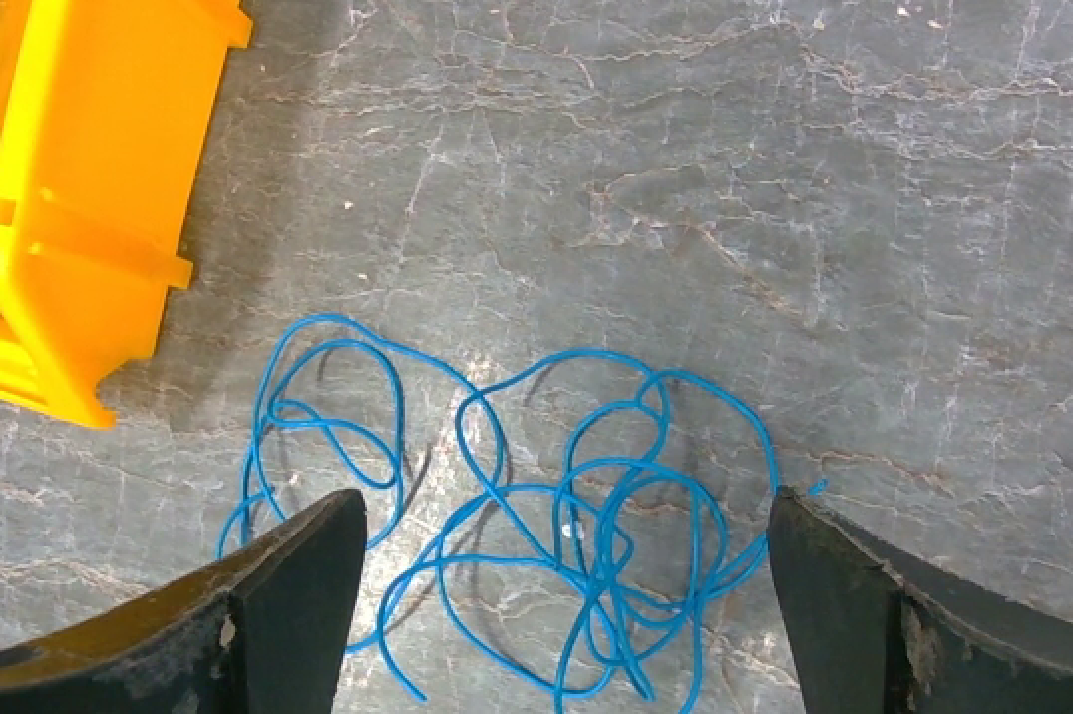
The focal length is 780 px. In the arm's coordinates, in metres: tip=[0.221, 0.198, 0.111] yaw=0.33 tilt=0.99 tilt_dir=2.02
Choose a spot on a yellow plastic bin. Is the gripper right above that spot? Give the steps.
Yellow plastic bin: at (88, 114)
Spot straight below the gripper: (608, 505)
Error right in the image: about -0.148 m
Error up in the image: about 0.115 m
Image right, in the arm's axes = (cos(yaw), sin(yaw)) = (cos(0.33), sin(0.33)) = (0.946, 0.324)
Image up, in the arm's axes = (-sin(yaw), cos(yaw)) = (-0.324, 0.946)
Move = error right * image right + error up * image up = -0.148 * (0.946, 0.324) + 0.115 * (-0.324, 0.946) = (-0.177, 0.061) m
Target = tip + move = (0.221, 0.198) + (-0.177, 0.061) = (0.044, 0.259) m
Length of the move = sqrt((-0.177)^2 + 0.061^2) = 0.187 m
Lined up (within 0.02 m)? 0.187 >= 0.02, so no
